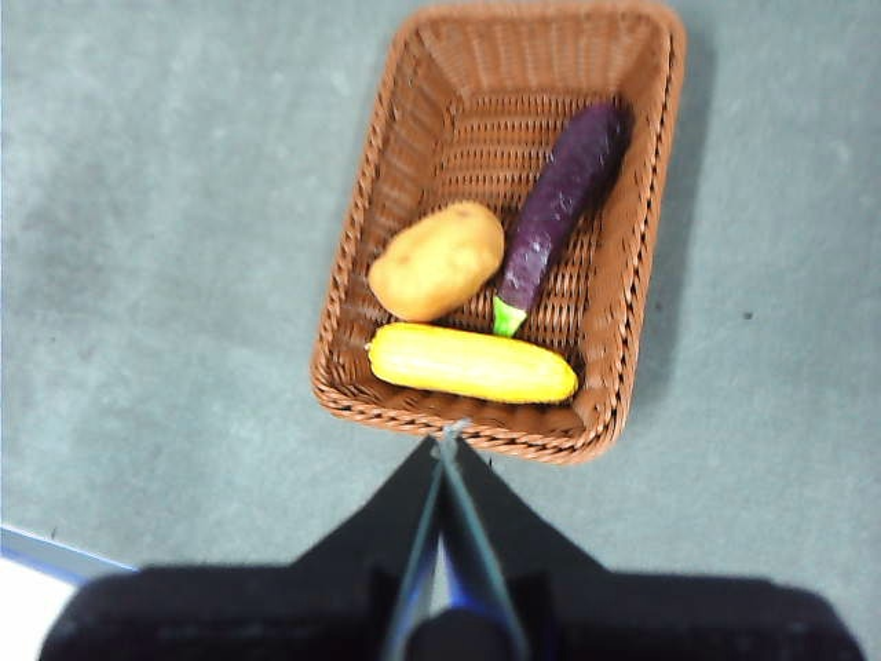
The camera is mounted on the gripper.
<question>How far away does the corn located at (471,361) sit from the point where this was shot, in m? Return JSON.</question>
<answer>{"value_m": 0.380}</answer>
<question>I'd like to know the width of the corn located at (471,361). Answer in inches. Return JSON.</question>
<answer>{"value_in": 1.6}</answer>
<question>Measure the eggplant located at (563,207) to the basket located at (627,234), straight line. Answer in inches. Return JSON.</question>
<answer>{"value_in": 1.8}</answer>
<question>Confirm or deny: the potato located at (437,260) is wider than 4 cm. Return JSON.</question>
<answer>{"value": true}</answer>
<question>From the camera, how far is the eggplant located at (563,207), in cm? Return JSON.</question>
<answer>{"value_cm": 39.6}</answer>
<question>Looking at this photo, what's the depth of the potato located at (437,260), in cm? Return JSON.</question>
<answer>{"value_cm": 38.1}</answer>
